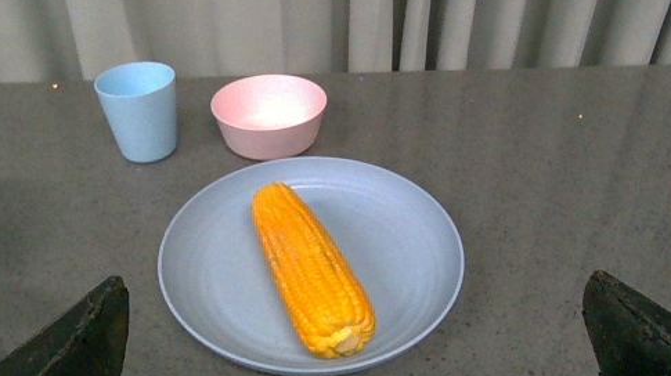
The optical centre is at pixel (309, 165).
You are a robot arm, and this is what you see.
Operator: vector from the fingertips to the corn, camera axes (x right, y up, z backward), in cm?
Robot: (0.4, -6.5, -24.5)
